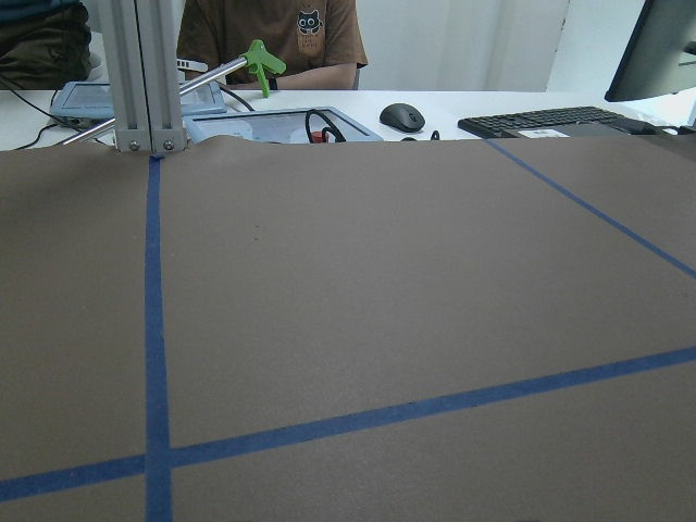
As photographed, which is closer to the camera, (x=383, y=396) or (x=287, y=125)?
(x=383, y=396)

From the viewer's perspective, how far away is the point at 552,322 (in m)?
0.331

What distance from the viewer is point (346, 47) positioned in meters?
1.399

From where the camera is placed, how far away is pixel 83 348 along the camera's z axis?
275mm

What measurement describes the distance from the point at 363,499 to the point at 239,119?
0.801 meters

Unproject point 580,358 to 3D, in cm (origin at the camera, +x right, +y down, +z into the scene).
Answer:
(13.9, 5.7, 30.3)

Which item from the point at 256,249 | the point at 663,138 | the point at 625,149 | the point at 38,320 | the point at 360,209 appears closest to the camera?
the point at 38,320

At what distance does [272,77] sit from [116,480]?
1232 millimetres

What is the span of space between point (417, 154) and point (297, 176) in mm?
158

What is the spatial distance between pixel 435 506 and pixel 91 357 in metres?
0.190

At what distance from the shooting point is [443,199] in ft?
1.591

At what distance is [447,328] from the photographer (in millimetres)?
316

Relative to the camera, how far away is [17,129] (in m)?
0.855

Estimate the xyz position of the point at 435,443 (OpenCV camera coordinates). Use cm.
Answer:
(4.2, 8.6, 24.1)

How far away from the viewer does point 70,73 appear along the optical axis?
128.3 centimetres

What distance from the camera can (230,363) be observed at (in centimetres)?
27.5

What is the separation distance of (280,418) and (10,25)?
4.488 feet

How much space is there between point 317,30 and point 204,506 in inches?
54.38

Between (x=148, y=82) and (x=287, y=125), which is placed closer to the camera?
(x=148, y=82)

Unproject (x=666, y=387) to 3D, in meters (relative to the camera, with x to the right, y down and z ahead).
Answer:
(0.182, 0.071, 0.287)

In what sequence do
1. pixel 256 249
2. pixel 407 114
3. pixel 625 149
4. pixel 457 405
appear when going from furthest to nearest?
pixel 407 114, pixel 625 149, pixel 256 249, pixel 457 405

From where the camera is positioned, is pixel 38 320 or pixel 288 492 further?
pixel 38 320

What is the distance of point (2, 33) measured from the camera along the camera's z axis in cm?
117.7
